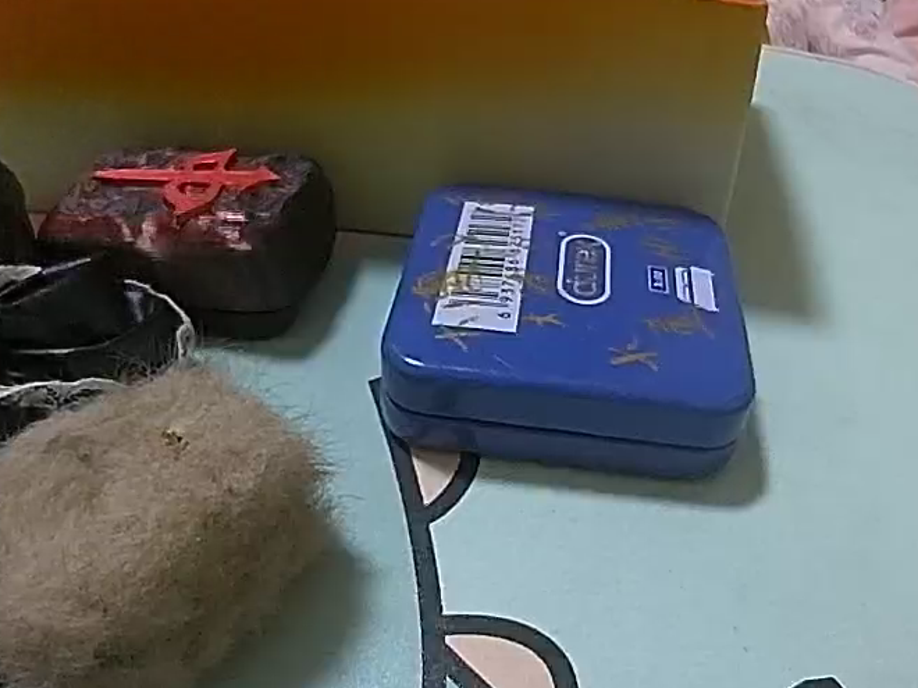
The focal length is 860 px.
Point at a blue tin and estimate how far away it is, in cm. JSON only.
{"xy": [575, 324], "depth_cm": 14.3}
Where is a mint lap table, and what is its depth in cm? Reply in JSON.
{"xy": [902, 560], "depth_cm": 13.1}
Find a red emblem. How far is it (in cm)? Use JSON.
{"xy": [194, 189], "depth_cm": 16.7}
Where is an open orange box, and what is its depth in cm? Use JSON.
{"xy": [303, 74], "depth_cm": 16.3}
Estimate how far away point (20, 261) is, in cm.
14.8
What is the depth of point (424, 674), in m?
0.122
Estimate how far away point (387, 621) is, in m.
0.128
